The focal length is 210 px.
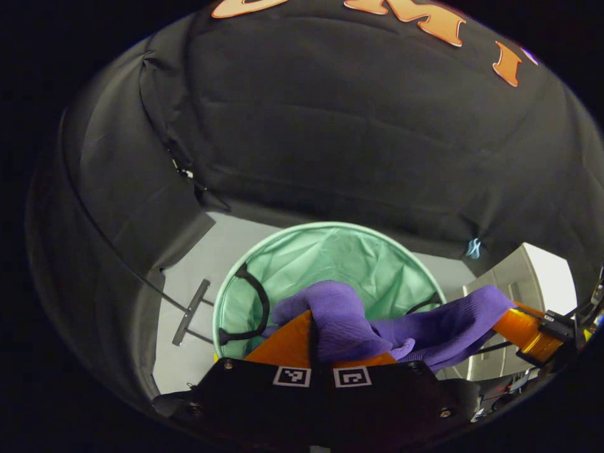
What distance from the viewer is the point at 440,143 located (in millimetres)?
458

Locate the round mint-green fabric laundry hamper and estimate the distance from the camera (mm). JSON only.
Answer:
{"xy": [324, 252], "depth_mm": 360}

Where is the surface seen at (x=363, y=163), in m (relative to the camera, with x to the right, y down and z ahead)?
(0.187, -0.223, 0.573)

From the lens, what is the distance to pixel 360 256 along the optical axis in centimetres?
36.6

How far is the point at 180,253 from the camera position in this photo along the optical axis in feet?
2.18

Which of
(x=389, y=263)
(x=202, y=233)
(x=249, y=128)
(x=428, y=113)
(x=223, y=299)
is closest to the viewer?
(x=223, y=299)

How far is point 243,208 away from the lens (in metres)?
0.80

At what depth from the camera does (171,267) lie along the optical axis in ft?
2.04

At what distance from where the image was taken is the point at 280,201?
2.434 ft

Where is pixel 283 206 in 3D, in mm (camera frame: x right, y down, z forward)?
(-72, -86, 764)

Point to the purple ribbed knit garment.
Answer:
[350, 321]

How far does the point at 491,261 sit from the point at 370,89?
3.109 feet

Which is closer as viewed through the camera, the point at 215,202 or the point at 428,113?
the point at 428,113

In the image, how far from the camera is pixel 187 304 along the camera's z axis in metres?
0.53

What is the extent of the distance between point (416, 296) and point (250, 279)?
280 millimetres

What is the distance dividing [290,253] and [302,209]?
45.5 cm

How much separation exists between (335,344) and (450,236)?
3.023 ft

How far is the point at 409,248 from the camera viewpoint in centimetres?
83.9

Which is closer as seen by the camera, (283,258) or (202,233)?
(283,258)
